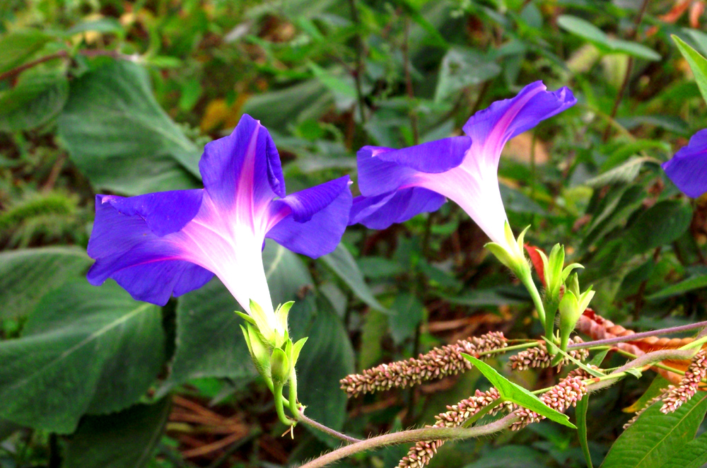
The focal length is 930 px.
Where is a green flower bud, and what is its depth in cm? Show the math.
Pixel: (572, 309)
Edge pixels: (562, 350), (576, 274)
Size in the image = sqrt((576 - 562)**2 + (350 - 274)**2) = 77 px
Real size ~ 1.8 cm
Depth = focal length * real size / size in the image = 930 * 1.8 / 77 = 21.7 cm
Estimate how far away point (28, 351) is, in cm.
35.1
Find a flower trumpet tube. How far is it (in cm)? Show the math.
Pixel: (219, 230)
Edge pixels: (92, 257), (351, 200)
Size in the image = sqrt((351 - 92)**2 + (257 - 200)**2) = 265 px
Real size ~ 6.7 cm
Depth = focal length * real size / size in the image = 930 * 6.7 / 265 = 23.5 cm
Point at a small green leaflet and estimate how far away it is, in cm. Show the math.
Pixel: (518, 394)
Edge pixels: (462, 354), (576, 428)
Size in the image = sqrt((576 - 462)**2 + (428 - 354)**2) = 136 px
Real size ~ 3.0 cm
Depth = focal length * real size / size in the image = 930 * 3.0 / 136 = 20.5 cm
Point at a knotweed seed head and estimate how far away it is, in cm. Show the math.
Pixel: (423, 365)
Edge pixels: (343, 389), (505, 340)
Size in the image = sqrt((505 - 343)**2 + (389 - 340)**2) = 169 px
Real size ~ 4.0 cm
Depth = focal length * real size / size in the image = 930 * 4.0 / 169 = 22.0 cm
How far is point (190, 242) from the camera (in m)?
0.238
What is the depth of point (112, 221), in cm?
22.5
